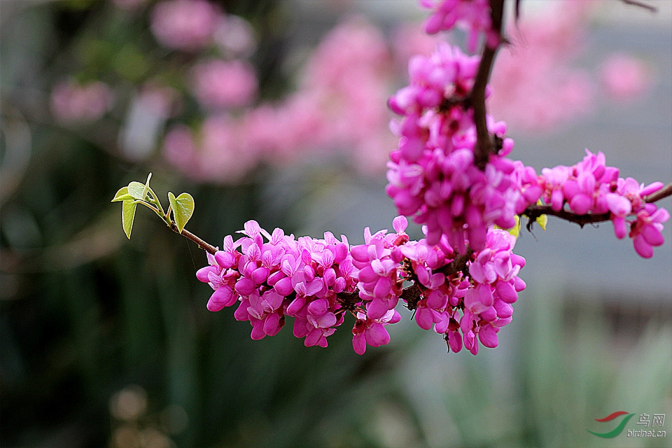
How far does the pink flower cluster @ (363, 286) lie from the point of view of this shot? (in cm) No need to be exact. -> Looks like 37 centimeters.
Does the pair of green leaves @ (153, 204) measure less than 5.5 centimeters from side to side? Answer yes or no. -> Yes.
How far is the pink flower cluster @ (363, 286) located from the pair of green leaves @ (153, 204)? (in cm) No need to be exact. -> Just about 12 centimeters.
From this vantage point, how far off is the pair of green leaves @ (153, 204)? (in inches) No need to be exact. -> Looks like 17 inches.
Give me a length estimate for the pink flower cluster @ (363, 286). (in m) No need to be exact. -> My estimate is 0.13 meters.
